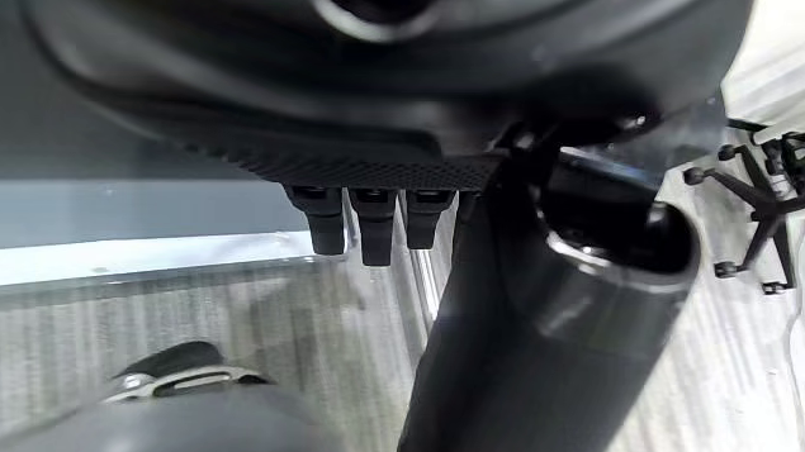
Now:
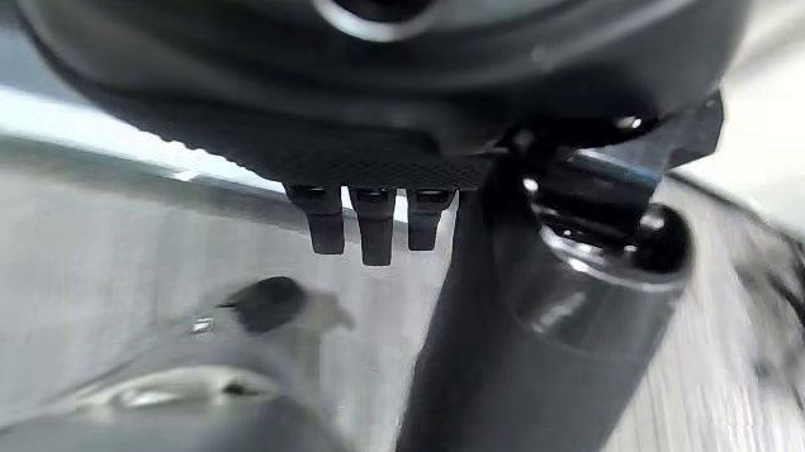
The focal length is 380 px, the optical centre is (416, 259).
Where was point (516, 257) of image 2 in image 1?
on the gripper
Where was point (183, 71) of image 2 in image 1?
on the gripper
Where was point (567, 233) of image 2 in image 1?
on the gripper
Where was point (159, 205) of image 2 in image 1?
[29, 299]
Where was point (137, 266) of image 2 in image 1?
[32, 373]
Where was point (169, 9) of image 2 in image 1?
on the gripper
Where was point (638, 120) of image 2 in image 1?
on the gripper
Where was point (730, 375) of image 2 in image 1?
hidden
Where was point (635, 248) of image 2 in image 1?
on the gripper
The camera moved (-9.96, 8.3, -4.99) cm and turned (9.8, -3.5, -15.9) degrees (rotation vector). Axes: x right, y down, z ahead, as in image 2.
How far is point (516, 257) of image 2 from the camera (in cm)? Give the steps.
Same point in image 1: it moves with the camera, so can't triangulate
Depth: about 6.5 cm
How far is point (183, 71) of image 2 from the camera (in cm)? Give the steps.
Same point in image 1: it moves with the camera, so can't triangulate
Depth: about 5.4 cm
